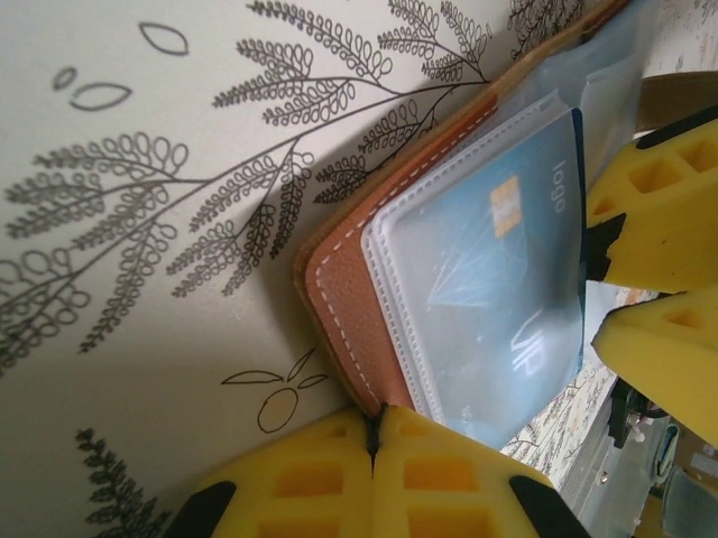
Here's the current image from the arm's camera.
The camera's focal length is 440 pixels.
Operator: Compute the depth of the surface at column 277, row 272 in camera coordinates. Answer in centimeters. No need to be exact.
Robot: 7 centimetres
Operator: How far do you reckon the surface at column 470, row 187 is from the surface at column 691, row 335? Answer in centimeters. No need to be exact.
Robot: 5 centimetres
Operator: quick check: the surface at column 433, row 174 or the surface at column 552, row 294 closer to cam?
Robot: the surface at column 433, row 174
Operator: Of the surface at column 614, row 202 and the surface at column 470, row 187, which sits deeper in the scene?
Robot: the surface at column 614, row 202
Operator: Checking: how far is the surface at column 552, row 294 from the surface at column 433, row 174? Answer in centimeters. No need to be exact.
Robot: 6 centimetres
